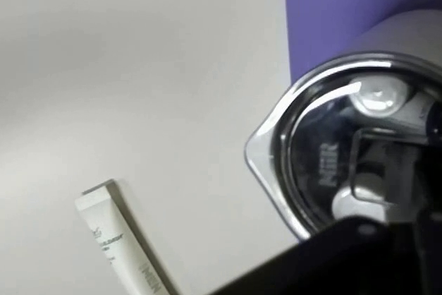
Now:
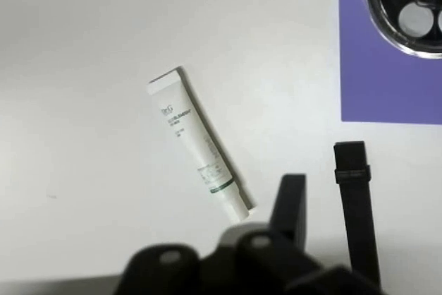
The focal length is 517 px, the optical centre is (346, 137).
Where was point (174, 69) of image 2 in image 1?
[104, 183]
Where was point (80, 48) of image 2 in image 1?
[4, 148]
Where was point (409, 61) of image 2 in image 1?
hidden
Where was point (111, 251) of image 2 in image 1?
out of view
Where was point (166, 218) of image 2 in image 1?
out of view
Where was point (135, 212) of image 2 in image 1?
out of view
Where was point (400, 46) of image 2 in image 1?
hidden
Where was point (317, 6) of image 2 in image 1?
hidden
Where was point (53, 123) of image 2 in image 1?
out of view
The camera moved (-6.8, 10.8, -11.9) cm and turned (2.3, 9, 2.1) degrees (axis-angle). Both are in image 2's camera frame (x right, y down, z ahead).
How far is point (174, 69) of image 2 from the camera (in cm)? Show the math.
Match in image 1: (104, 183)
Lens distortion: small
Corrected for the turn = (104, 183) rotated by (-2.3, -9, -2.1) degrees = (-3, 221)
Shift in x = -3 - 174 = -177 px
Pixels from centre = -3 - 346 = -349 px
Depth = (focal length * move right - pixels from centre * move ahead) / shift = (517 * (-6.8) - (-349) * (-11.9)) / (-177) = (-3515.6 - 4153.1) / (-177) = -7668.7 / (-177) = 43.3 cm
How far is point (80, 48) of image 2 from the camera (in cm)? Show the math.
Match in image 1: (4, 148)
Lens distortion: small
Corrected for the turn = (4, 148) rotated by (-2.3, -9, -2.1) degrees = (-127, 187)
Shift in x = -127 - 80 = -207 px
Pixels from centre = -127 - 346 = -473 px
Depth = (focal length * move right - pixels from centre * move ahead) / shift = (517 * (-6.8) - (-473) * (-11.9)) / (-207) = (-3515.6 - 5628.7) / (-207) = -9144.3 / (-207) = 44.2 cm
